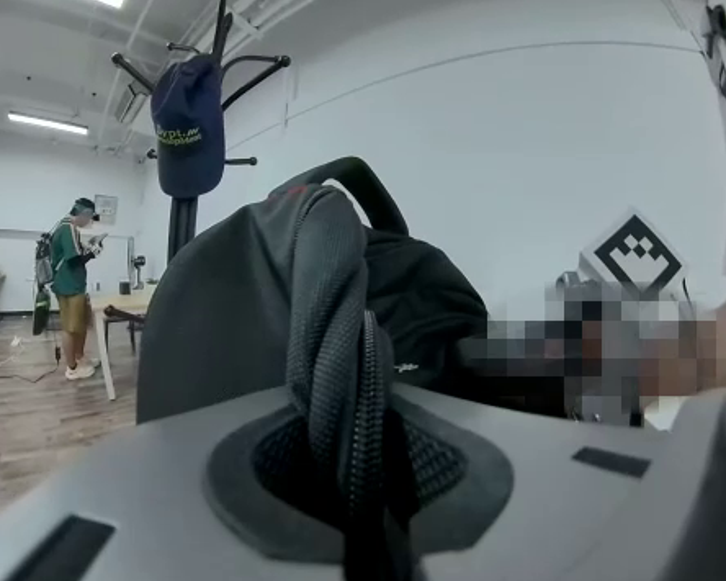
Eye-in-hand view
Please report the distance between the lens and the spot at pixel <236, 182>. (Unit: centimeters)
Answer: Roughly 172.3 cm from the viewpoint.
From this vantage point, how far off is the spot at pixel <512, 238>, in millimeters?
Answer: Its depth is about 882 mm.
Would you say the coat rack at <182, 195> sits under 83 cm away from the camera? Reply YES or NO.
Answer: YES
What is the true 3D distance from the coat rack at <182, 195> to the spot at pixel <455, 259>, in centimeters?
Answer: Around 96.3 cm.
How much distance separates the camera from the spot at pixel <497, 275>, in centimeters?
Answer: Maybe 92.5 cm.
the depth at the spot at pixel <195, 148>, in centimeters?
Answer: I'd say 30.3 cm.
